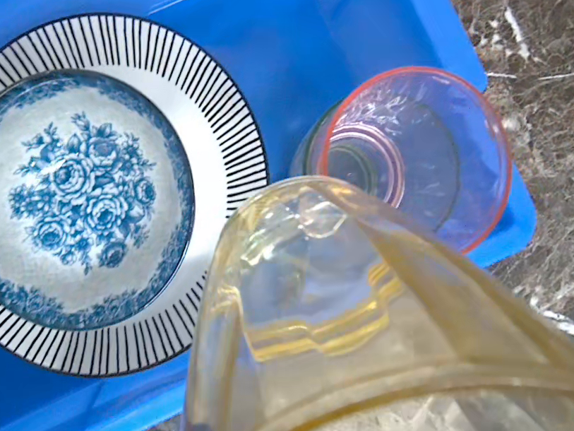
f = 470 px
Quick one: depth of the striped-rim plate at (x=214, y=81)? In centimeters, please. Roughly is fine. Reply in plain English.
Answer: From the viewpoint of this photo, the striped-rim plate at (x=214, y=81) is 29 cm away.
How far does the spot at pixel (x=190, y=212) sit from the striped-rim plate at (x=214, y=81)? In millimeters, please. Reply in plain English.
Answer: As the crow flies, the striped-rim plate at (x=214, y=81) to the spot at pixel (x=190, y=212) is 101 mm.
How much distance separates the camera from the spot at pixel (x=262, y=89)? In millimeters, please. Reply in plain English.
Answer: Relative to the camera, the spot at pixel (x=262, y=89) sits at a depth of 347 mm.
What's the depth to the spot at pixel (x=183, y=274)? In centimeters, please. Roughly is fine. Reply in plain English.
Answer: From the viewpoint of this photo, the spot at pixel (x=183, y=274) is 30 cm away.
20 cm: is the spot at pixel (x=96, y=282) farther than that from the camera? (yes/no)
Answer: yes
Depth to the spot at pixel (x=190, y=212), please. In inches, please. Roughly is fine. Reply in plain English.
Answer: In this image, the depth of the spot at pixel (x=190, y=212) is roughly 9 in.
